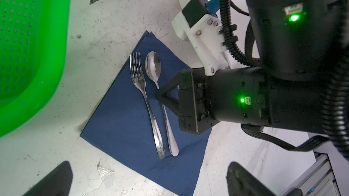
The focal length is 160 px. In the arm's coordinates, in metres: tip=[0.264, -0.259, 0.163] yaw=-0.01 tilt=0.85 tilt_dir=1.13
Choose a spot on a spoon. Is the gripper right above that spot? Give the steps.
Spoon: at (153, 64)
Spot straight below the gripper: (105, 150)
Offset right in the image ~ 0.066 m
Offset up in the image ~ 0.125 m
Image right, in the arm's axes = (cos(yaw), sin(yaw)) = (cos(-0.01), sin(-0.01)) = (1.000, -0.010)
Image up, in the arm's axes = (-sin(yaw), cos(yaw)) = (0.010, 1.000)
Move = offset right * image right + offset up * image up = 0.066 * (1.000, -0.010) + 0.125 * (0.010, 1.000) = (0.067, 0.124) m
Target = tip + move = (0.264, -0.259) + (0.067, 0.124) = (0.331, -0.135) m
Distance to move = sqrt(0.067**2 + 0.124**2) = 0.141 m
Lined up (within 0.02 m)? 0.141 >= 0.02, so no
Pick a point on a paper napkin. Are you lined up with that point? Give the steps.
Paper napkin: at (123, 119)
Spot straight below the gripper: (105, 150)
Offset right in the image ~ 0.023 m
Offset up in the image ~ 0.040 m
Image right, in the arm's axes = (cos(yaw), sin(yaw)) = (cos(-0.01), sin(-0.01)) = (1.000, -0.010)
Image up, in the arm's axes = (-sin(yaw), cos(yaw)) = (0.010, 1.000)
Move = offset right * image right + offset up * image up = 0.023 * (1.000, -0.010) + 0.040 * (0.010, 1.000) = (0.023, 0.040) m
Target = tip + move = (0.264, -0.259) + (0.023, 0.040) = (0.287, -0.219) m
Distance to move = sqrt(0.023**2 + 0.040**2) = 0.046 m
Lined up (within 0.02 m)? 0.046 >= 0.02, so no
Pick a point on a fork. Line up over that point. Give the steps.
Fork: at (137, 76)
Spot straight below the gripper: (105, 150)
Offset right in the image ~ 0.043 m
Offset up in the image ~ 0.106 m
Image right, in the arm's axes = (cos(yaw), sin(yaw)) = (cos(-0.01), sin(-0.01)) = (1.000, -0.010)
Image up, in the arm's axes = (-sin(yaw), cos(yaw)) = (0.010, 1.000)
Move = offset right * image right + offset up * image up = 0.043 * (1.000, -0.010) + 0.106 * (0.010, 1.000) = (0.044, 0.106) m
Target = tip + move = (0.264, -0.259) + (0.044, 0.106) = (0.308, -0.153) m
Distance to move = sqrt(0.044**2 + 0.106**2) = 0.115 m
Already lined up (within 0.02 m)? 0.115 >= 0.02, so no
